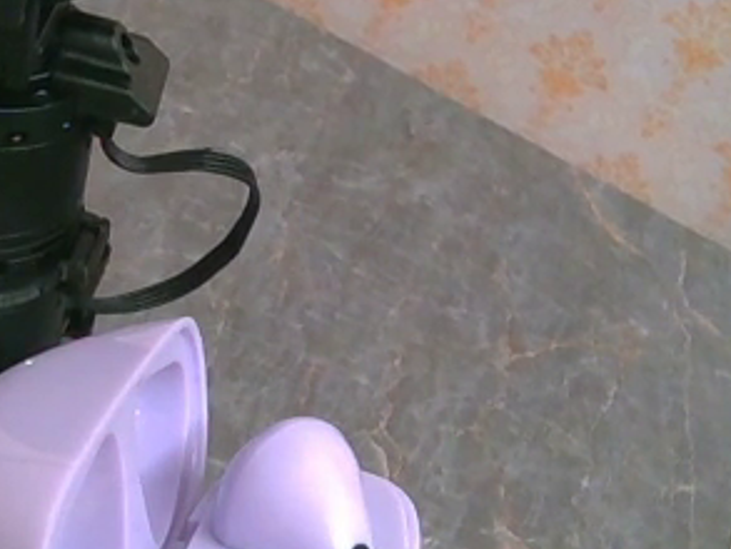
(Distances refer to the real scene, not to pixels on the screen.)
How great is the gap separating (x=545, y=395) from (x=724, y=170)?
27.8 cm

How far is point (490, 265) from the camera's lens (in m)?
0.571

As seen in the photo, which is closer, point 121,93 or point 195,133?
point 121,93

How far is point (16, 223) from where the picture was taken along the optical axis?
0.796 feet

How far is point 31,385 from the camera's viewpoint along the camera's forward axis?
0.230 feet

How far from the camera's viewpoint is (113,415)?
68 millimetres

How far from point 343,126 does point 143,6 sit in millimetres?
165

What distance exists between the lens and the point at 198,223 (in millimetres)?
515

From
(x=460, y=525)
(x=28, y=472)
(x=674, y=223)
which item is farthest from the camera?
(x=674, y=223)

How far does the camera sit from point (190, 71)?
0.620 metres

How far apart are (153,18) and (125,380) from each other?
0.620 metres

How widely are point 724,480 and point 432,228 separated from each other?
20.4 cm

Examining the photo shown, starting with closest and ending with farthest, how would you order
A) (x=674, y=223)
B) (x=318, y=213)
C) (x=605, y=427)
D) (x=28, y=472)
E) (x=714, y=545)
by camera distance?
(x=28, y=472) → (x=714, y=545) → (x=605, y=427) → (x=318, y=213) → (x=674, y=223)

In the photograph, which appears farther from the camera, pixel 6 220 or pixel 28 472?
pixel 6 220

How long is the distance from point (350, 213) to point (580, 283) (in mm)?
140

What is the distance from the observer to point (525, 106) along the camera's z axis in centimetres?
73.9

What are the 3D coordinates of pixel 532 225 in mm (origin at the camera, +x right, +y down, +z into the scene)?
(100, -29, 615)

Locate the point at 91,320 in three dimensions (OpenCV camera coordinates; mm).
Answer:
(-92, 15, 322)

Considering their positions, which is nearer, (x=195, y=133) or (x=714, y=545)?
(x=714, y=545)

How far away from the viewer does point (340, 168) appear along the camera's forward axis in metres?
0.594

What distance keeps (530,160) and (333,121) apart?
0.452ft

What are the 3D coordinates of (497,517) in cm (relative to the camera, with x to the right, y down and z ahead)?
(5.7, 10.7, 43.9)

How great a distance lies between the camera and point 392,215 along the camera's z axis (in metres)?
0.576
